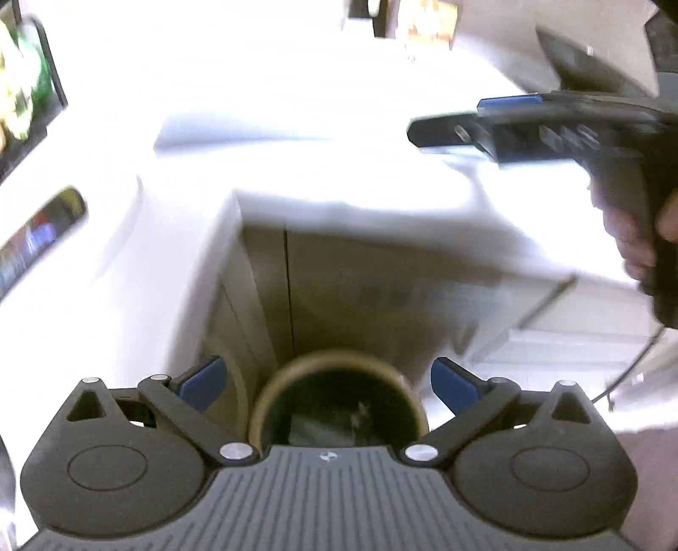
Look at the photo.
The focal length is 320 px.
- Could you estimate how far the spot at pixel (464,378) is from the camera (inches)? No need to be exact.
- approx. 4 in
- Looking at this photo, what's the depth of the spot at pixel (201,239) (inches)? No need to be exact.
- approx. 11 in
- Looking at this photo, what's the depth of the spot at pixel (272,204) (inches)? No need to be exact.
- approx. 12 in
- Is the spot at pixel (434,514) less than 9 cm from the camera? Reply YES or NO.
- YES
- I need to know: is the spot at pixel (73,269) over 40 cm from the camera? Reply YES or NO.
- NO
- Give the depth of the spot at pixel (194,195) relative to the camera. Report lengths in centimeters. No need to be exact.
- approx. 31 cm
